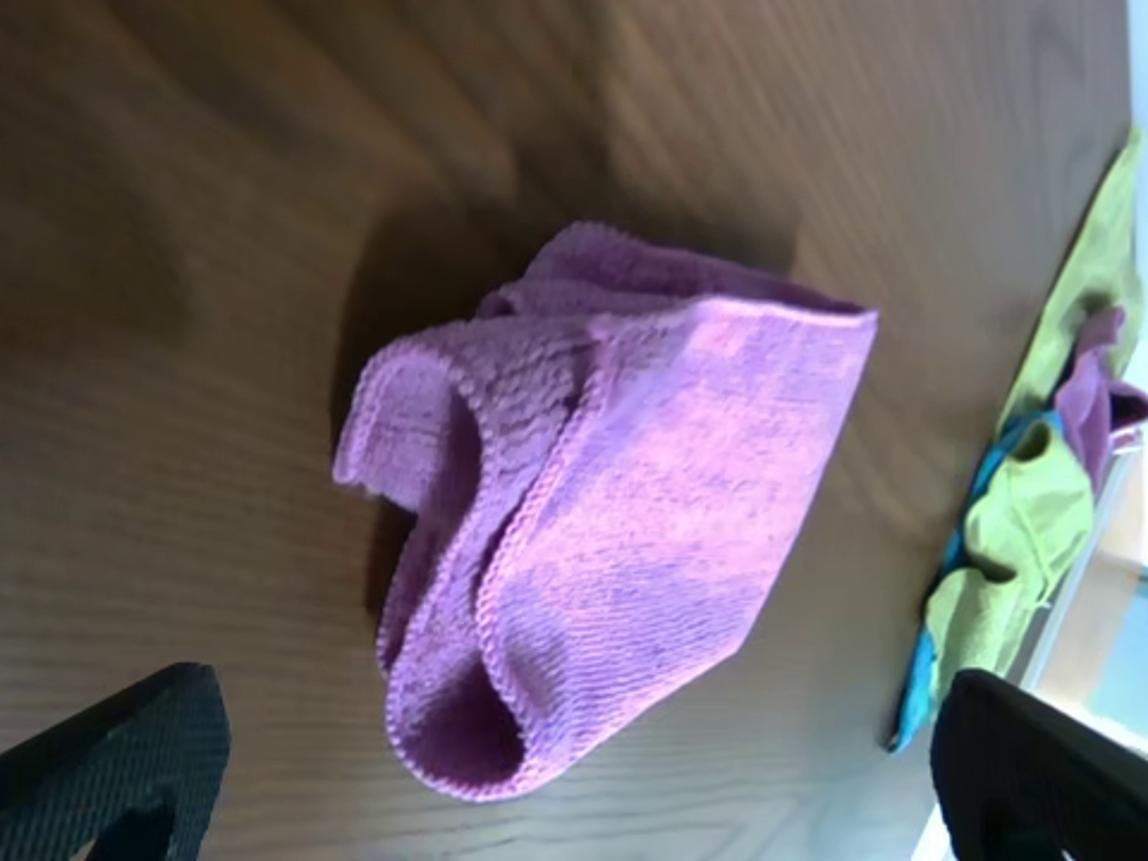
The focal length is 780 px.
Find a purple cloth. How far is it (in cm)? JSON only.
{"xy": [596, 429], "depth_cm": 14.7}
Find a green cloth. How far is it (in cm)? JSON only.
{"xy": [1032, 515], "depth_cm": 55.7}
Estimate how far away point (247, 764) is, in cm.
16.8
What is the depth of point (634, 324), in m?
0.147
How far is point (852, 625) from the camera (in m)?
0.449
